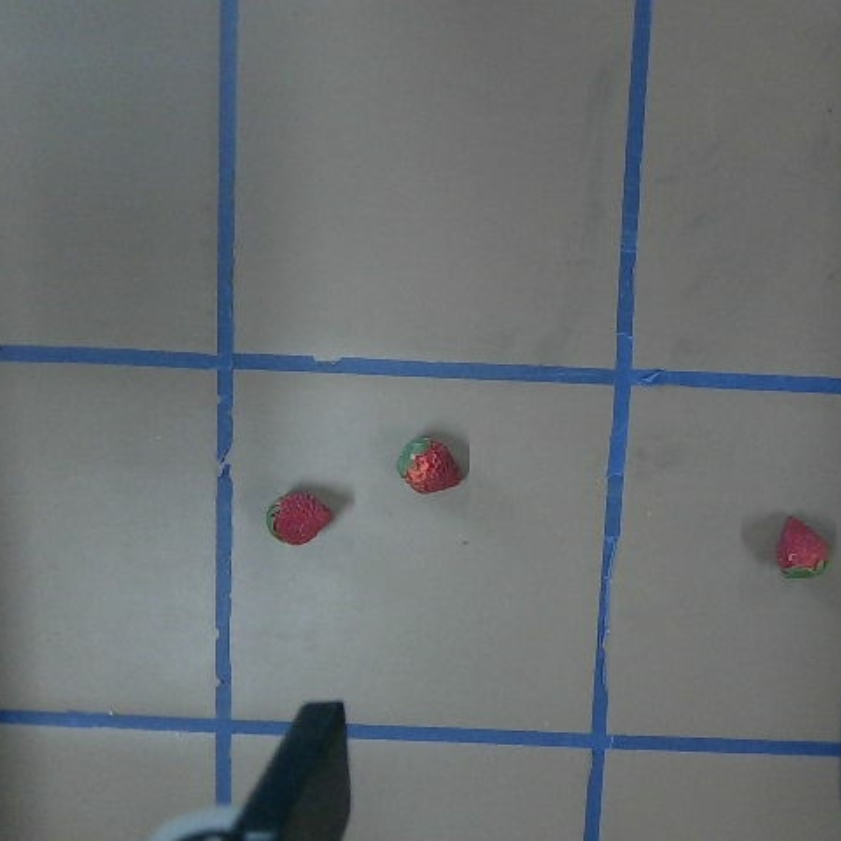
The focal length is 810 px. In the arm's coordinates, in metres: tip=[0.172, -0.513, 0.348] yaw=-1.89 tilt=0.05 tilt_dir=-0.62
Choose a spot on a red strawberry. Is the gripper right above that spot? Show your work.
Red strawberry: at (803, 552)
Going straight down, the gripper lands at: (546, 484)
Offset right in the picture ~ 0.152 m
Offset up in the picture ~ -0.042 m
Picture right, in the arm's axes = (cos(yaw), sin(yaw)) = (cos(-1.89), sin(-1.89)) = (-0.314, -0.949)
Picture up, in the arm's axes = (-sin(yaw), cos(yaw)) = (0.949, -0.314)
Move = offset right * picture right + offset up * picture up = 0.152 * (-0.314, -0.949) + (-0.042) * (0.949, -0.314) = (-0.088, -0.131) m
Target = tip + move = (0.172, -0.513) + (-0.088, -0.131) = (0.084, -0.644) m
Distance to move = sqrt((-0.088)**2 + (-0.131)**2) = 0.158 m
Lined up (within 0.02 m)? 0.158 >= 0.02, so no
